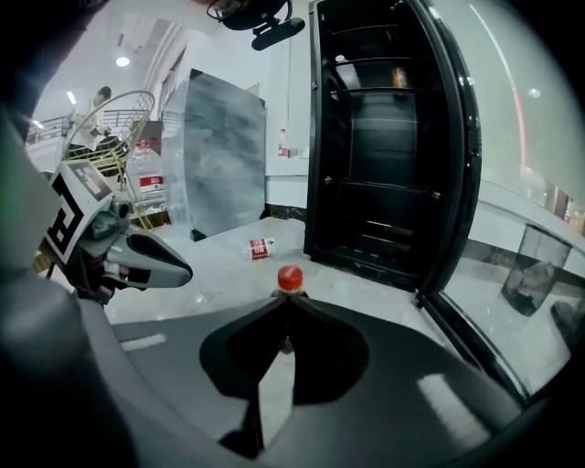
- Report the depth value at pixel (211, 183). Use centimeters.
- Around 58 cm.
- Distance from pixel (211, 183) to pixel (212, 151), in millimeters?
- 149 mm
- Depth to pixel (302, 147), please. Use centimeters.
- 91 cm, roughly.
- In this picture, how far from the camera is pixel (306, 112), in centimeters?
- I'd estimate 80 cm.
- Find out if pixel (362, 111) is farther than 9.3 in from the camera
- yes
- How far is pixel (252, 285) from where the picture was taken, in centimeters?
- 34 cm from the camera.
